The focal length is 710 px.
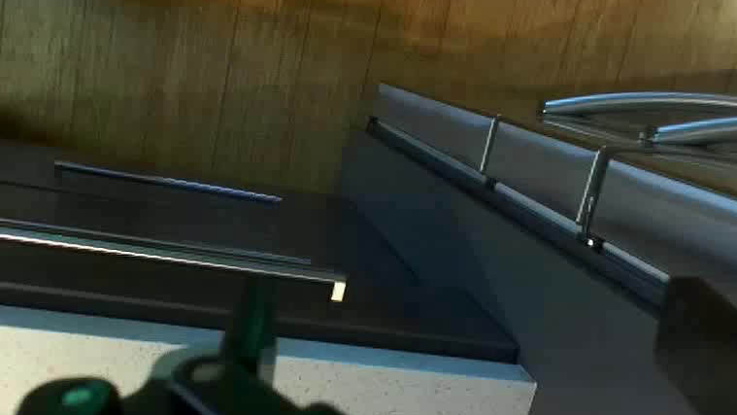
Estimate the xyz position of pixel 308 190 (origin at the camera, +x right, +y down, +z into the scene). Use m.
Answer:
(-0.143, -0.040, 1.674)

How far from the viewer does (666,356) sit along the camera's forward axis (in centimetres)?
16.0

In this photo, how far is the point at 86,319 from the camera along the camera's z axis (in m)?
0.558

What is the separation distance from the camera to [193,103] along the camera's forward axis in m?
1.567

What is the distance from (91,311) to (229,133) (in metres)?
1.057

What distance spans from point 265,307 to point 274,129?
1.508 metres

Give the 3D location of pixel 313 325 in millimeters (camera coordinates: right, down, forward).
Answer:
(-50, 104, 626)

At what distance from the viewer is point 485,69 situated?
1728 mm

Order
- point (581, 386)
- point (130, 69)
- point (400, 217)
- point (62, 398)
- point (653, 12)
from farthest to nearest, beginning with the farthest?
point (653, 12), point (130, 69), point (400, 217), point (581, 386), point (62, 398)

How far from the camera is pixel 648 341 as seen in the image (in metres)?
0.553

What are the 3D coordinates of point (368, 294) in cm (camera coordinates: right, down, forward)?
(-0.1, 9.1, 73.6)

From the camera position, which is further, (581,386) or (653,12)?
(653,12)

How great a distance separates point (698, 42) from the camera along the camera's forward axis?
186.9 centimetres

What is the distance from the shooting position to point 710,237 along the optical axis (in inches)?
22.77

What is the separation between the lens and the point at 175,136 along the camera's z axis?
5.155 feet

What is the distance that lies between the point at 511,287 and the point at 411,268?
0.288m

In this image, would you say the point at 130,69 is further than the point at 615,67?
No

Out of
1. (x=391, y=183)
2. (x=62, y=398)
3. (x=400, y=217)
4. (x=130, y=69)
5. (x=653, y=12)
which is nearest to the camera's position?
(x=62, y=398)

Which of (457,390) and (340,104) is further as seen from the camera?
(340,104)

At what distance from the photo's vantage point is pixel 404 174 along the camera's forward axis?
1203mm

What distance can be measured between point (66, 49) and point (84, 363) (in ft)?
3.719

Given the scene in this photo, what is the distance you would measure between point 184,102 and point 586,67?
0.978m

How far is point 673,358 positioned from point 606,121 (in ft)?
3.089
